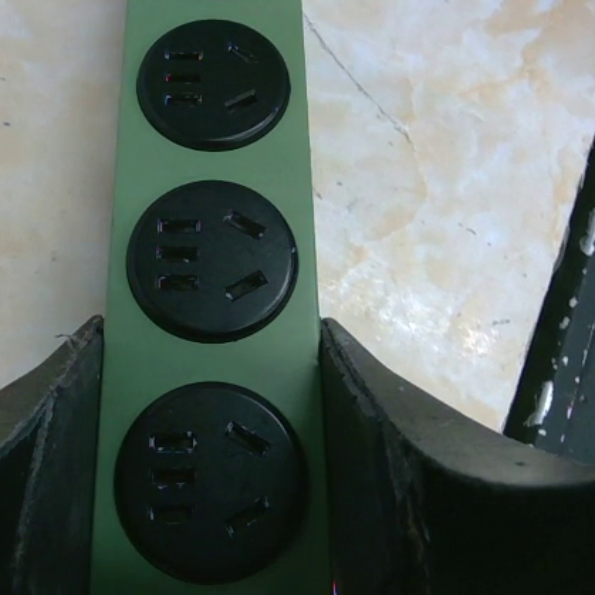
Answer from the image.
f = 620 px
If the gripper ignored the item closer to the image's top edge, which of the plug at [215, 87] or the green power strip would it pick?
the green power strip
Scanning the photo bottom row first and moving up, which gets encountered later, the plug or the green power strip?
the plug
